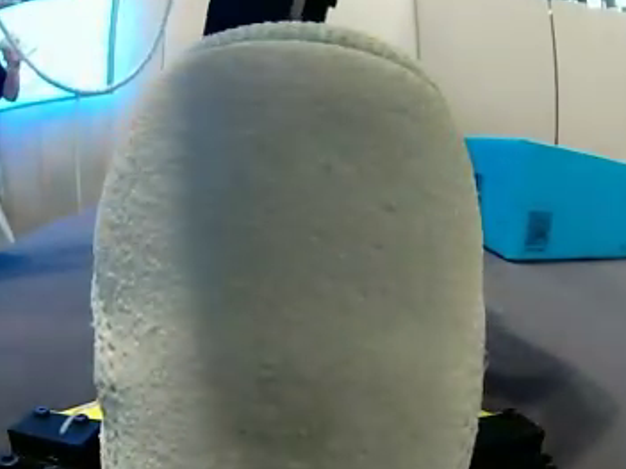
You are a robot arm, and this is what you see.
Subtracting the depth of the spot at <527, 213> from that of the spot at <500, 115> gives 136.6 centimetres.
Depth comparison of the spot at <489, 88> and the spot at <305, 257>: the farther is the spot at <489, 88>.
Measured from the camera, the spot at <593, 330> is 22.8 centimetres away.
